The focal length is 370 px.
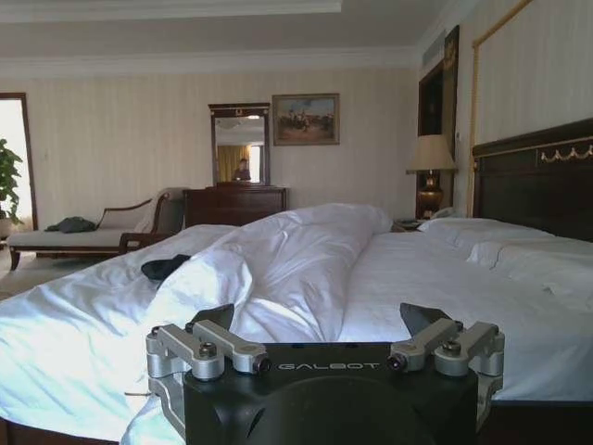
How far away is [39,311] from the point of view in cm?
97.9

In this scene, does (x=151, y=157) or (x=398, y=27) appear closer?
(x=398, y=27)

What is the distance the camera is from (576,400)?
35.17 inches

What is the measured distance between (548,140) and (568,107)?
0.556 feet

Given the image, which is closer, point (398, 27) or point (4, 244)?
point (398, 27)

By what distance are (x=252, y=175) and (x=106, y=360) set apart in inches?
144.90

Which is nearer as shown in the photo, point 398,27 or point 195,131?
point 398,27

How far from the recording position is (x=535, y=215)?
1.985m

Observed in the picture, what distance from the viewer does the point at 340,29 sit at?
369.4 centimetres

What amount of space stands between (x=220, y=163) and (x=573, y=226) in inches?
143.10

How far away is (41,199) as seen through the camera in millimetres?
4616

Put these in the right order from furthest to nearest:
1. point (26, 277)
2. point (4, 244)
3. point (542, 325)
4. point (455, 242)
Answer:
point (4, 244), point (26, 277), point (455, 242), point (542, 325)

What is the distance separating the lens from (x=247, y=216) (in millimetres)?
4079

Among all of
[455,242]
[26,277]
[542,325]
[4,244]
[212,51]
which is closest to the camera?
[542,325]

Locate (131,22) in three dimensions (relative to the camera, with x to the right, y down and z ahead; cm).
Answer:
(-160.7, -196.2, 346.3)

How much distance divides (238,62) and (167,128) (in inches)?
46.24

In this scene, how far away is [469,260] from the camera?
163.7 cm

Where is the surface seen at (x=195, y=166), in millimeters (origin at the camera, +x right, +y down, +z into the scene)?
(-1282, -756, 4503)

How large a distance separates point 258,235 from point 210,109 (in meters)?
3.621

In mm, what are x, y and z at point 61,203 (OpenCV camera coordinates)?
(-3024, -309, 4615)

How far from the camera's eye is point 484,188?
2569 mm

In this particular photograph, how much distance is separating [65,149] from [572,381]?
5.293m

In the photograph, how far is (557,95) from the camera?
1.843 m
